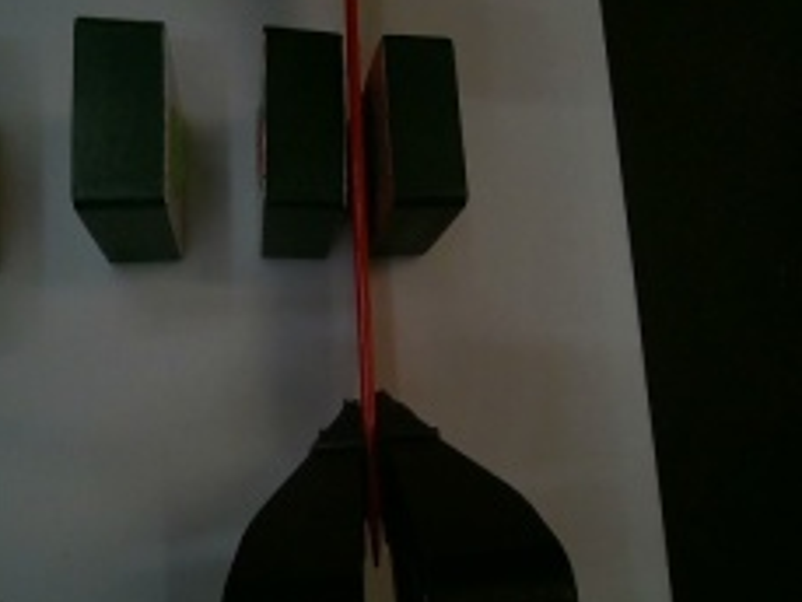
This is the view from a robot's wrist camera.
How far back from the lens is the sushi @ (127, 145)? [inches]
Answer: 4.6
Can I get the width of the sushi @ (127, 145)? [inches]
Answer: 0.8
